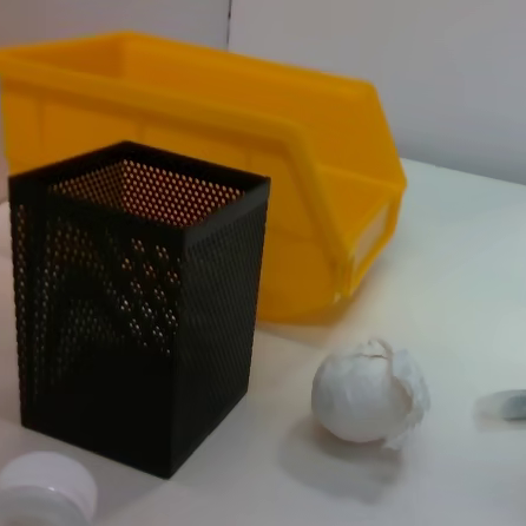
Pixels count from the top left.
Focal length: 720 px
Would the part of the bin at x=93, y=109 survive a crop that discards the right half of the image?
yes
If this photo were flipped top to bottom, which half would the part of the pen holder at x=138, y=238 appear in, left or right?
left
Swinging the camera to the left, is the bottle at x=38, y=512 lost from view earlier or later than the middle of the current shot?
later
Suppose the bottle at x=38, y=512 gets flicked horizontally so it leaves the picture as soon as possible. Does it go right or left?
left
